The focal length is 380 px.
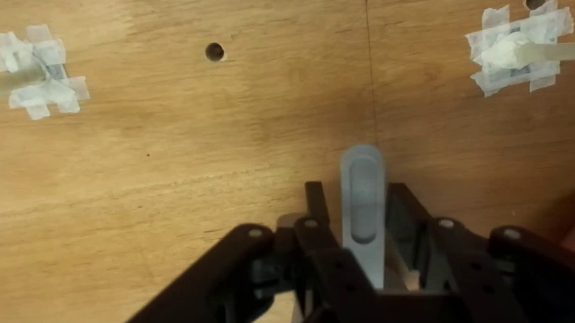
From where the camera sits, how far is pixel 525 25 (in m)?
0.187

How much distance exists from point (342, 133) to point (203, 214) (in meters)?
0.101

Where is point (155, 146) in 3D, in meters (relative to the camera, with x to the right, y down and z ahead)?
(-0.078, -0.009, 0.224)

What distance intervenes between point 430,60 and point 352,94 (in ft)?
0.140

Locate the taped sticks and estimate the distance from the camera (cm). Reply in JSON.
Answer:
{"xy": [567, 53], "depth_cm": 15.9}

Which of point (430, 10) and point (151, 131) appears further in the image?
point (151, 131)

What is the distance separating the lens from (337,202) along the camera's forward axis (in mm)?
232

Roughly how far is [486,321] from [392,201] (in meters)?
0.087

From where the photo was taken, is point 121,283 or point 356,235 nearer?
point 356,235

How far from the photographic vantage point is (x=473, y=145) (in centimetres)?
21.4

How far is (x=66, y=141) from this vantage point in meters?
0.225

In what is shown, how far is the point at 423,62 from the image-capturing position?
19.7 centimetres

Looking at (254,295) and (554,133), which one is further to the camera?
(554,133)

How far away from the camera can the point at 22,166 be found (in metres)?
0.233

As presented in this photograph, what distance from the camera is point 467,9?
0.186 meters

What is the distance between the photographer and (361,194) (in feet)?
0.538

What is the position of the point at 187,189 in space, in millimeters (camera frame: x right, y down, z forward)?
(-62, 17, 234)

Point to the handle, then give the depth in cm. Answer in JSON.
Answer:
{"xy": [364, 207], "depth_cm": 16.6}

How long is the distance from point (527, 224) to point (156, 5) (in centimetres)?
24.8
